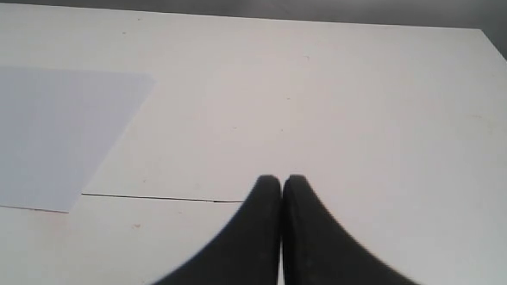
fingertips → the paper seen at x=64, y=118 - 38.3cm
